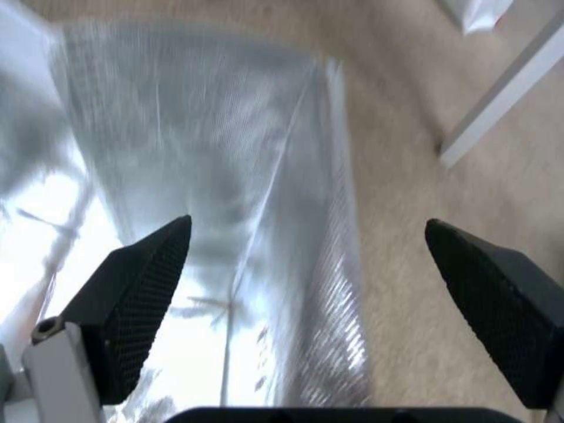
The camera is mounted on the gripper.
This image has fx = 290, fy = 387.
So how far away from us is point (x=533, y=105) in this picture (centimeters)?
89.3 cm.
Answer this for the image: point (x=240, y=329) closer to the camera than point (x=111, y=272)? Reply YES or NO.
NO.
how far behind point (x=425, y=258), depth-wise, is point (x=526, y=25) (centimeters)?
67.6 cm.
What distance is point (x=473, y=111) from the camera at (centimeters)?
54.6 cm.
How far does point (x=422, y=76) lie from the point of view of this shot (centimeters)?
75.4 cm.
